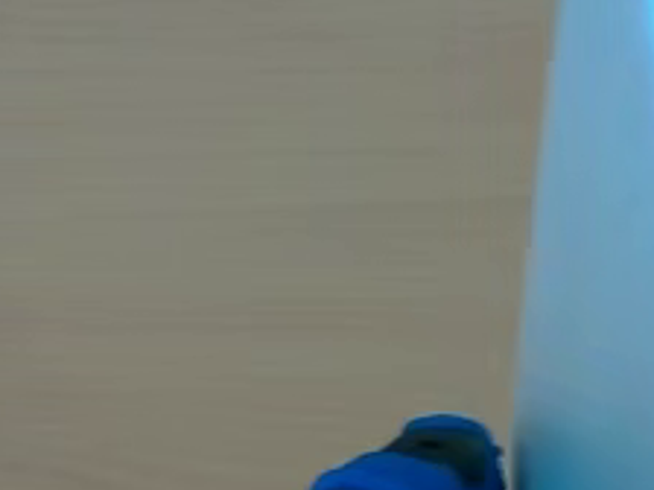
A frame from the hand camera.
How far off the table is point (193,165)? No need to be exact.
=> Its height is 0 inches.
